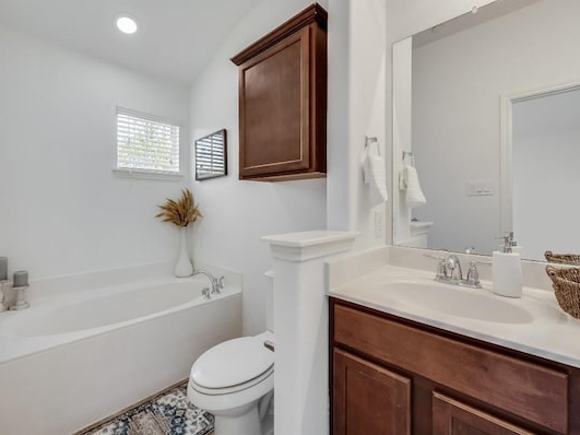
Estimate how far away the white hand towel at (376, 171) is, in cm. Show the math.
Edges: (369, 137), (379, 204)
Physical size ~ 30.5 cm
Size in pixels = sqrt((379 - 369)**2 + (204 - 137)**2) = 68 px
Focal length ~ 270 px
Depth = focal length * physical size / size in pixels = 270 * 30.5 / 68 = 121.1 cm
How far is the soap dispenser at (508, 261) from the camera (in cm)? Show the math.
Edges: (508, 232), (508, 297)
Physical size ~ 23.4 cm
Size in pixels = 297 - 232 = 65 px
Depth = focal length * physical size / size in pixels = 270 * 23.4 / 65 = 97.2 cm
